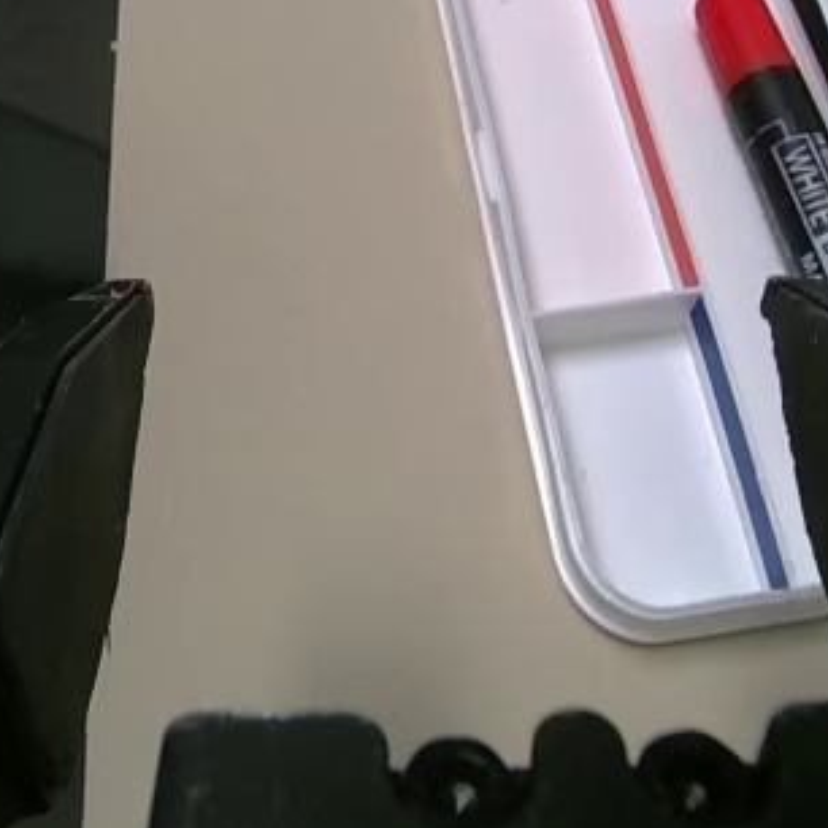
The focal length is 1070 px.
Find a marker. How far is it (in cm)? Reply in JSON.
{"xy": [821, 223], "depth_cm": 21.9}
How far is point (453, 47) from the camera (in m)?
0.26
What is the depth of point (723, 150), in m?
0.24
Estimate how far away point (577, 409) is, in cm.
21.4
